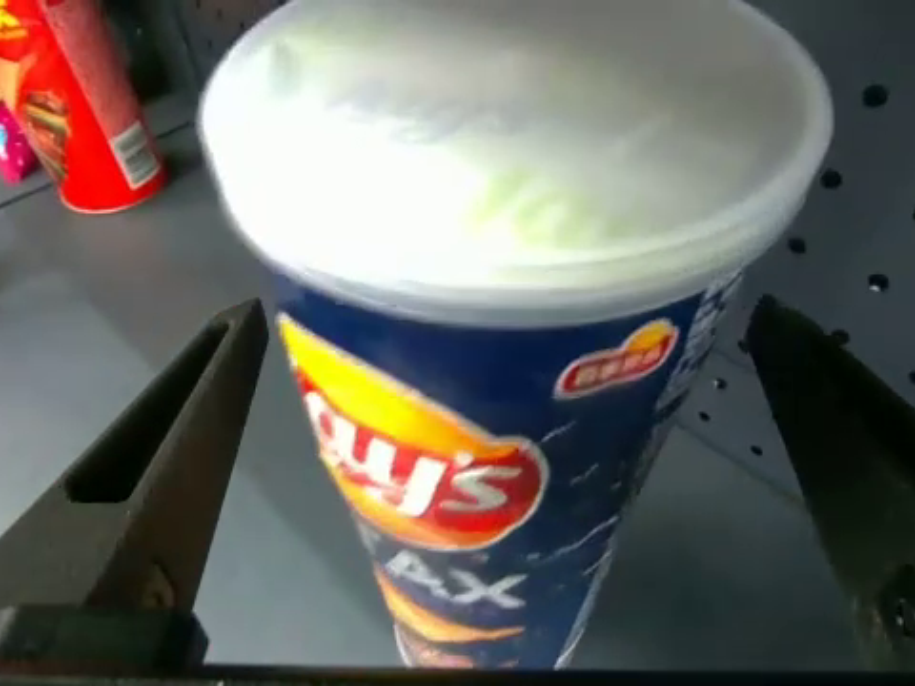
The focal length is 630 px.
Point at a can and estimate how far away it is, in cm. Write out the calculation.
Pixel: (40, 39)
Endpoints: (17, 117), (118, 59)
Apparent span = √((118 − 17)² + (117 − 59)²) = 116 px
True span ≈ 6.1 cm
Distance from the camera = focal length × true span ÷ apparent span = 630 × 6.1 ÷ 116 = 33.1 cm
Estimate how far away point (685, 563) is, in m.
0.25
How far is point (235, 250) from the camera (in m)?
0.37
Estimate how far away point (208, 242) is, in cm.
37.1
